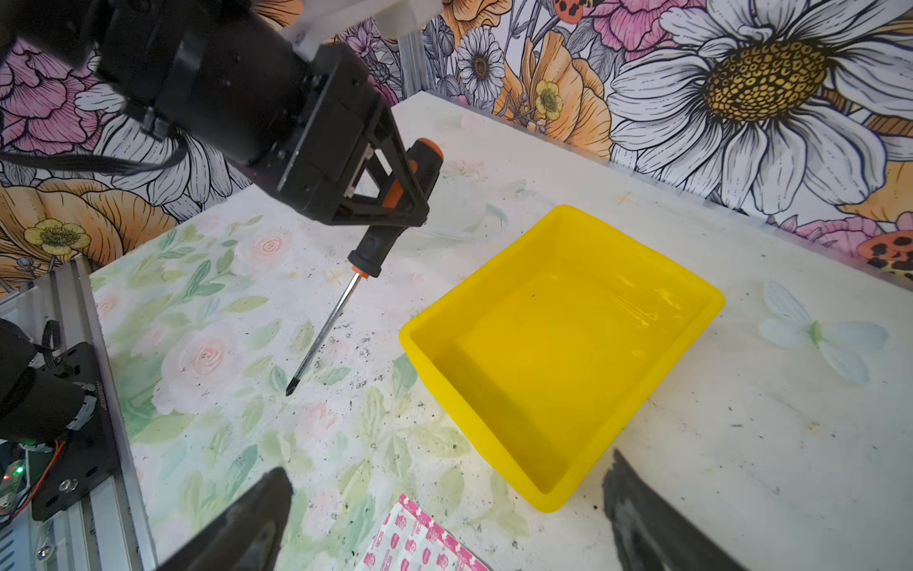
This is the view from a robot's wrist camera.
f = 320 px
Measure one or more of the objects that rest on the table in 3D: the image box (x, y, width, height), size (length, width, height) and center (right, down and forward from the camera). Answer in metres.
yellow plastic bin: [400, 206, 325, 306], [0.241, 0.175, 0.077], [0.092, 0.050, 0.312] m

